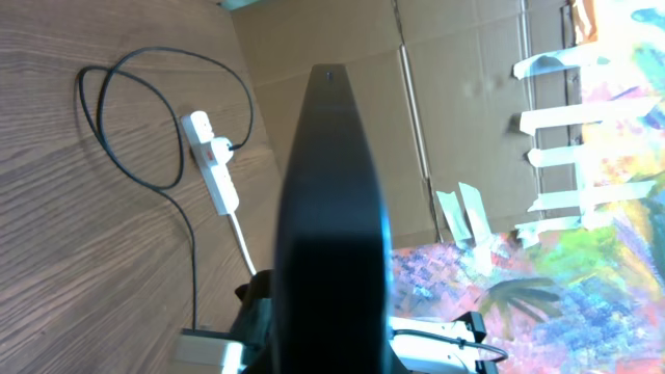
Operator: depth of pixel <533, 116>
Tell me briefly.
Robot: Looks like 92.0 centimetres.
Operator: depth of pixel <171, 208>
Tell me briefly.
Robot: Looks like 55.4 centimetres.
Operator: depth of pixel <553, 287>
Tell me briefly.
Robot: Looks like 107.6 centimetres.
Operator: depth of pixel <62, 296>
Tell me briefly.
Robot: Looks like 36.0 centimetres.
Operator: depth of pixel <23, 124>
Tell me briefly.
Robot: Looks like 35.8 centimetres.
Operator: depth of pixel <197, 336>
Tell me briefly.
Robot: Looks like 20.5 centimetres.
